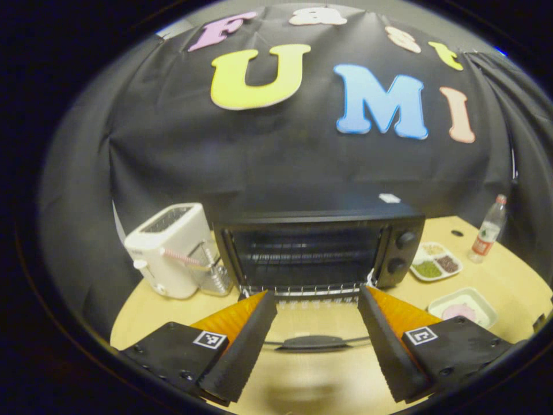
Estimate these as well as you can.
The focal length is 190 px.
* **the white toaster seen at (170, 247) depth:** 32.1cm
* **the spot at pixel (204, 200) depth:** 63.3cm
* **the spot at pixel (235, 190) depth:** 61.2cm
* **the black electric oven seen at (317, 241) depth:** 39.8cm
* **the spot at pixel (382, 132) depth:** 48.5cm
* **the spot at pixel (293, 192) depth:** 40.1cm
